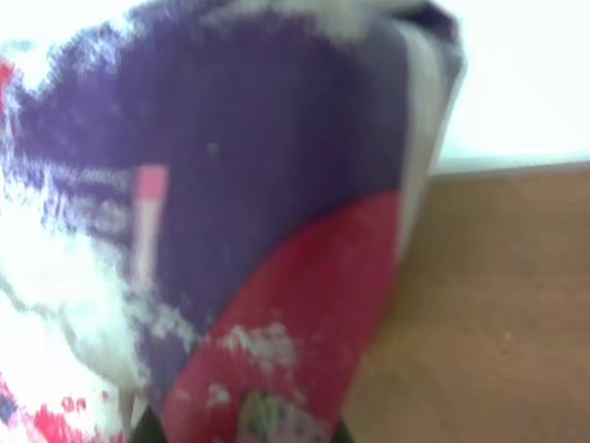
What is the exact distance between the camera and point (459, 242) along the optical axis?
324mm

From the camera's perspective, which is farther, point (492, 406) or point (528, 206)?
point (528, 206)

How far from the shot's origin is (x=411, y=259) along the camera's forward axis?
333 millimetres

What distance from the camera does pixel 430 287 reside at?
318 millimetres

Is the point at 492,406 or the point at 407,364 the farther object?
the point at 407,364

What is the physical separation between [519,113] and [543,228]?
2.83 inches

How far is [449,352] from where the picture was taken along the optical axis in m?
0.292

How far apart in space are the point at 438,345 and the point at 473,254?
0.063 m

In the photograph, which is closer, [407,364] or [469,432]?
[469,432]

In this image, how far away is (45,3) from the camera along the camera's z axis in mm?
304

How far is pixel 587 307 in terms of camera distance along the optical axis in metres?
0.272

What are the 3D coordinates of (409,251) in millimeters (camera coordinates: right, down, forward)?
(78, 20, 336)

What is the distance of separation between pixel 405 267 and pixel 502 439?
115mm

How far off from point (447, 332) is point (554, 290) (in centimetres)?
6.2

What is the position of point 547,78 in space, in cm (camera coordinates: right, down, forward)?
(14.1, -8.1, 28.3)

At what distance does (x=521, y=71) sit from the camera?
282 mm

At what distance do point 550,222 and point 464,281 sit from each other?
0.060 metres

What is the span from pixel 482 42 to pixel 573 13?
41 mm

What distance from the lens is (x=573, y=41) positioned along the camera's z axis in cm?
25.9

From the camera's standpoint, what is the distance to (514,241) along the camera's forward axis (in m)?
0.308

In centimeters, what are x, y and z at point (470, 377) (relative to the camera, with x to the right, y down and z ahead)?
(9.8, 8.8, 28.1)
